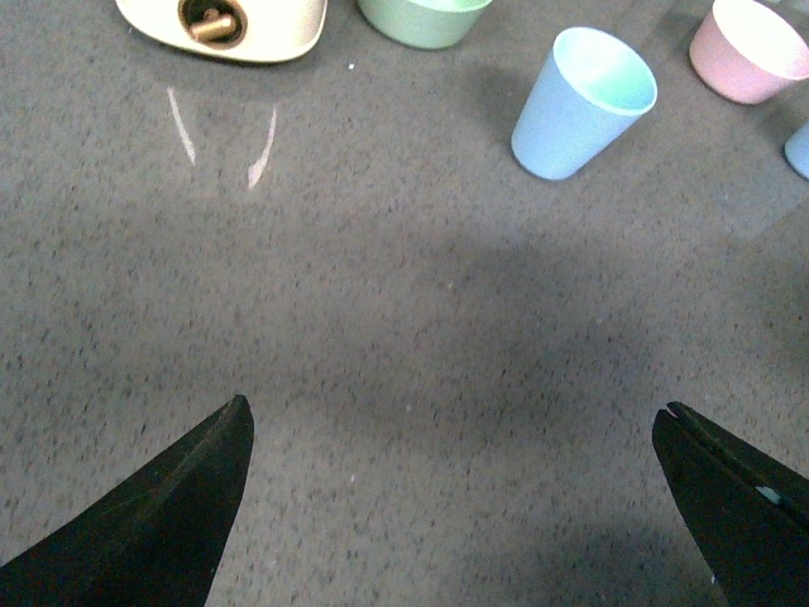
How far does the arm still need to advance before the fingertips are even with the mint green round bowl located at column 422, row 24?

35.8 cm forward.

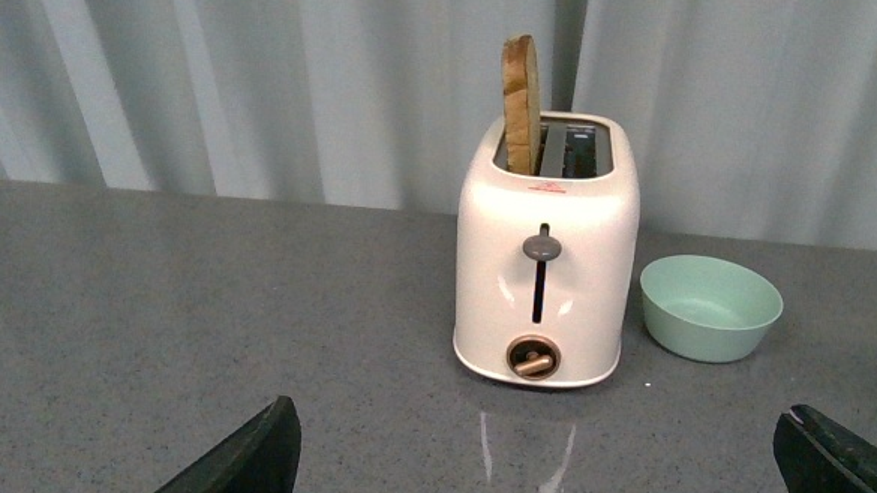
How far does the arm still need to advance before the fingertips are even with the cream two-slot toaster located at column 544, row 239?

25.8 cm forward.

